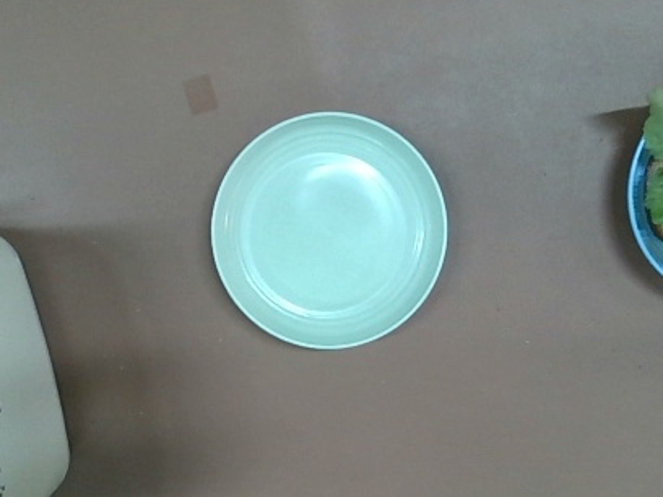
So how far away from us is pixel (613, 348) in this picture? 58.0 cm.
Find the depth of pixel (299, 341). 54.1 cm.
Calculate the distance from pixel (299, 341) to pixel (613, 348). 28.6 cm.
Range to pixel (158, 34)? 53.9 cm.
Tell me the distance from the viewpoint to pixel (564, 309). 57.6 cm.
